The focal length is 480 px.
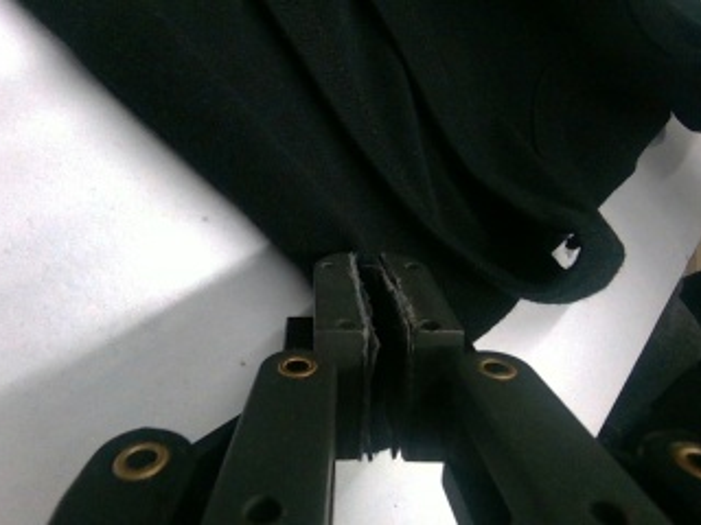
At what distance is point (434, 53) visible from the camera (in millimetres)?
156

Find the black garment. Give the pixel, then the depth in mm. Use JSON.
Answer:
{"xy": [430, 132], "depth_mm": 146}

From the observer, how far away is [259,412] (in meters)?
0.061

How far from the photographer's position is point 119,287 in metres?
0.099

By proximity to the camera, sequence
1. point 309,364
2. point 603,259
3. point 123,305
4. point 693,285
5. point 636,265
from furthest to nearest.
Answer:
point 693,285 > point 636,265 > point 603,259 > point 123,305 > point 309,364

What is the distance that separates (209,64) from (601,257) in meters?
0.112

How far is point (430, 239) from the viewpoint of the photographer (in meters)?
0.128

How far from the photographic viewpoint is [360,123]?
0.446 feet

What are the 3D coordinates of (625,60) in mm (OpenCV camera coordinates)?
(126, -93, 224)

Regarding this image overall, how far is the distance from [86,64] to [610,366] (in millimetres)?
193

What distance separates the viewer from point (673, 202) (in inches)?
9.34

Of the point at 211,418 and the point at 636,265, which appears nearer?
the point at 211,418

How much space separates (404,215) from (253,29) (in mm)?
66

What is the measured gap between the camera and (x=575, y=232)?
0.138 metres

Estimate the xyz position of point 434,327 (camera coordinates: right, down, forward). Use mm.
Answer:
(13, 10, 78)

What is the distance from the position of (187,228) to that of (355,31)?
3.33 inches

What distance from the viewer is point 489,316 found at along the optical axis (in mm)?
134

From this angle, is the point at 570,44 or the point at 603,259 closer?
the point at 603,259
